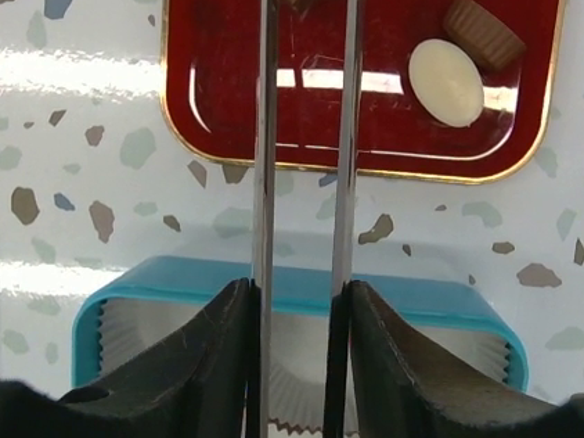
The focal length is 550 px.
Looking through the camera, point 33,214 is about 10.8 inches away.
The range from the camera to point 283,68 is 9.9 inches.
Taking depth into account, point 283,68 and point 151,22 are 2.6 inches apart.
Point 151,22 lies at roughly 10.1 inches from the camera.
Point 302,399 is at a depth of 10.3 inches.
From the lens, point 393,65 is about 9.7 inches away.
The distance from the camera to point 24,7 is 10.3 inches.
